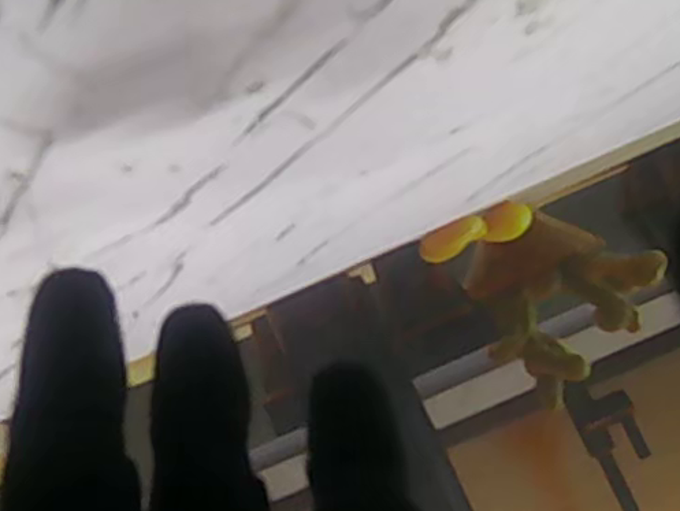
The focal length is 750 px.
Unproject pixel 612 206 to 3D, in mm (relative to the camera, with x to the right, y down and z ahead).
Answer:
(220, -38, 655)

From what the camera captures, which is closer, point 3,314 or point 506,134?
point 3,314

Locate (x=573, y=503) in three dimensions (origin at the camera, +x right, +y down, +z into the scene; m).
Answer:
(0.187, 0.201, 0.616)

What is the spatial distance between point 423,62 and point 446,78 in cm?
1.8

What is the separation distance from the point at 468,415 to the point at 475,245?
14.1 centimetres

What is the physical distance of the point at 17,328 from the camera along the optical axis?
0.773 feet

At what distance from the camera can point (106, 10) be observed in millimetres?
112

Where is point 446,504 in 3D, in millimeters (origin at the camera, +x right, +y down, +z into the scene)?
(85, 202, 604)

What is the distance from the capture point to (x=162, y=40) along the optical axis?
12.5cm

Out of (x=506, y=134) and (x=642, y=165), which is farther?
(x=642, y=165)

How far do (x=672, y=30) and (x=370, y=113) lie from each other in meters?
0.109

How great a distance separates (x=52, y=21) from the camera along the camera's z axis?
0.108m

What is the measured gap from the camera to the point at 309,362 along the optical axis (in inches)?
24.57

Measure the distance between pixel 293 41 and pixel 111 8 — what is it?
0.043 meters

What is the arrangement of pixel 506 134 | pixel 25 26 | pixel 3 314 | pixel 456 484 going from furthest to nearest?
pixel 456 484, pixel 506 134, pixel 3 314, pixel 25 26

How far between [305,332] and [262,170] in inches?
17.15

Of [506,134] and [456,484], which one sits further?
[456,484]

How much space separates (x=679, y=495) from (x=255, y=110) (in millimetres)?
583

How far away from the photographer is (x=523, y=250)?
0.646m

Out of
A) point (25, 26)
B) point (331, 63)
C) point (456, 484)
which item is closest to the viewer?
point (25, 26)

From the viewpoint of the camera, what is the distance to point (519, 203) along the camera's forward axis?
0.634 meters

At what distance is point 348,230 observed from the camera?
0.310 m

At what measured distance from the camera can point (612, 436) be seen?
0.627 metres
